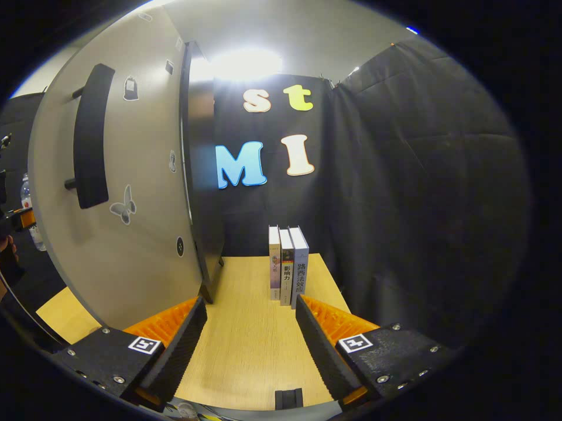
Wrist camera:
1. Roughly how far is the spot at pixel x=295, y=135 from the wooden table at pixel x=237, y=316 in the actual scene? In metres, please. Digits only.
1.052
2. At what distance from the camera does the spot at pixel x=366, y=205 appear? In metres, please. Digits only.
0.809
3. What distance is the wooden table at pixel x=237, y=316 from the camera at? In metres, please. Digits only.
0.425
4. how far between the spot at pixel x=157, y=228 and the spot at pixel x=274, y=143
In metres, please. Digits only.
0.919
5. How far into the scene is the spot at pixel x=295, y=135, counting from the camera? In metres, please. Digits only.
1.028
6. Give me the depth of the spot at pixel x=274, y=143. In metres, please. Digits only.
1.007
